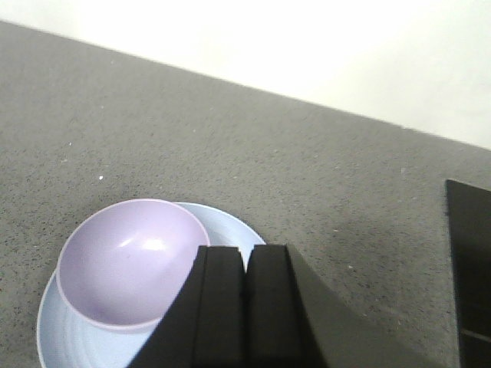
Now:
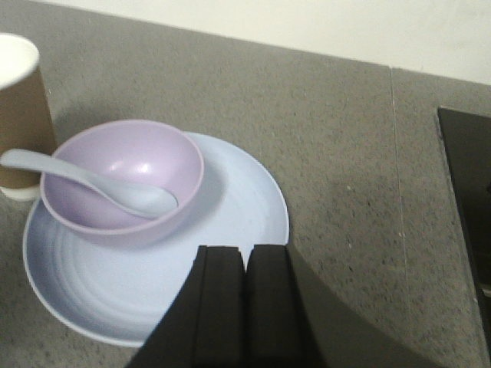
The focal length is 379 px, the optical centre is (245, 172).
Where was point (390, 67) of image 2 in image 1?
[403, 128]
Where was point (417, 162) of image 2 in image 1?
[421, 242]
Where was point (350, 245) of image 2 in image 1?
hidden
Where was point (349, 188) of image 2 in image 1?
[351, 269]
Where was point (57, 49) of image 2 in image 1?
[80, 94]
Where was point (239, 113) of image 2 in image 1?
[250, 175]
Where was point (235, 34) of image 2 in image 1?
[252, 83]
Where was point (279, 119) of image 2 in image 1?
[288, 184]
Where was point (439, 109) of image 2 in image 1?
[448, 180]
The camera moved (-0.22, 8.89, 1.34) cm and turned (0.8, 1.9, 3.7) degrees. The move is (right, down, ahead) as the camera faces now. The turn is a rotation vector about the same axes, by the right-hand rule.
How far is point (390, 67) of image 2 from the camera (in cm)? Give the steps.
Match in image 1: (403, 128)
Lens distortion: small
With the camera's turn undone = (403, 128) rotated by (-0.8, -1.9, -3.7) degrees = (385, 124)
Shift in y = 124 - 67 = 57 px
Pixels from centre = 124 - 172 = -48 px
Depth = (focal length * move down - pixels from centre * move ahead) / shift = (379 * 8.89 - (-48) * 1.34) / 57 = (3369.31 - (-64.32)) / 57 = 3433.63 / 57 = 60.2 cm
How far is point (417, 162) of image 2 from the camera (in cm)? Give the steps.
Match in image 1: (421, 242)
Lens distortion: small
With the camera's turn undone = (421, 242) rotated by (-0.8, -1.9, -3.7) degrees = (411, 235)
Shift in y = 235 - 162 = 73 px
Pixels from centre = 235 - 172 = 63 px
Depth = (focal length * move down - pixels from centre * move ahead) / shift = (379 * 8.89 - 63 * 1.34) / 73 = (3369.31 - 84.42) / 73 = 3284.89 / 73 = 45.0 cm
